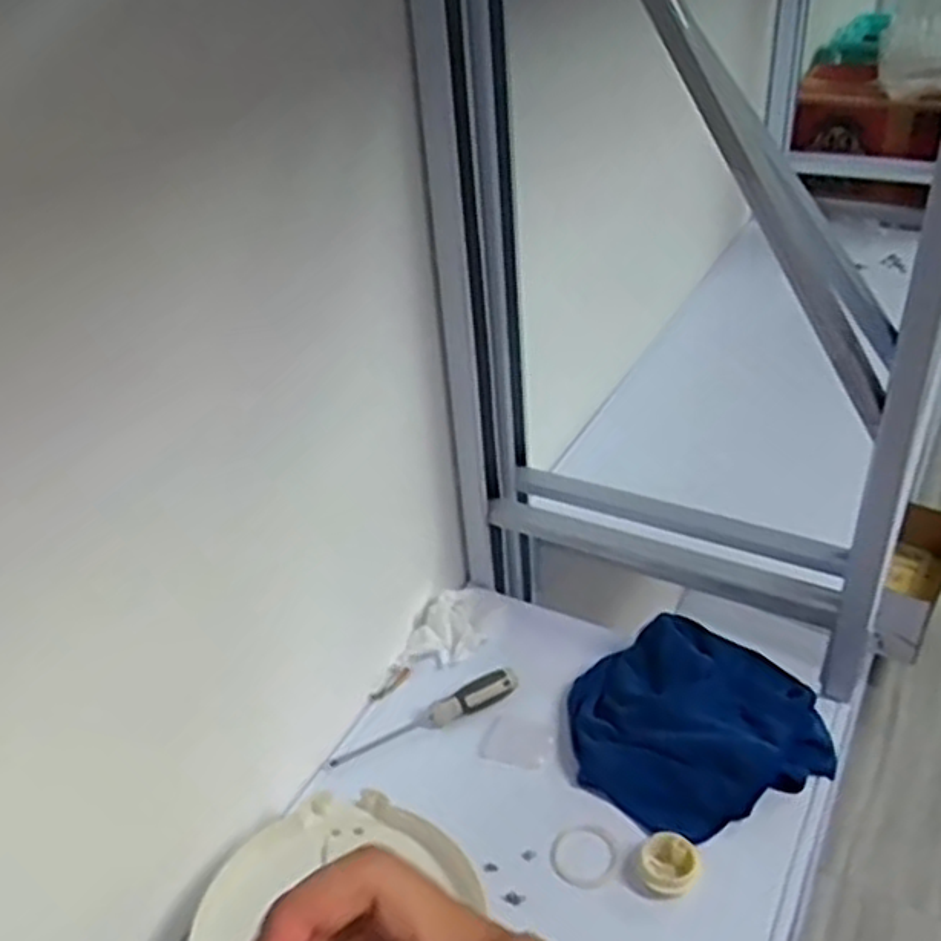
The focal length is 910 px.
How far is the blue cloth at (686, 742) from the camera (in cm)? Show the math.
Edge pixels: (578, 784), (797, 678)
Physical span ≈ 21.7 cm
Span in the image = √((797 - 578)² + (784 - 678)²) = 243 px
Distance from the camera = focal length × physical span / span in the image = 910 × 21.7 / 243 = 81.3 cm
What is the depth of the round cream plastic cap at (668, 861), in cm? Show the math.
Edge pixels: (668, 832), (668, 898)
Physical span ≈ 5.2 cm
Span in the image = 898 - 832 = 66 px
Distance from the camera = focal length × physical span / span in the image = 910 × 5.2 / 66 = 71.7 cm
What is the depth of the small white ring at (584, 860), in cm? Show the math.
Edge pixels: (550, 856), (619, 856)
Physical span ≈ 5.6 cm
Span in the image = 619 - 550 = 69 px
Distance from the camera = focal length × physical span / span in the image = 910 × 5.6 / 69 = 73.9 cm
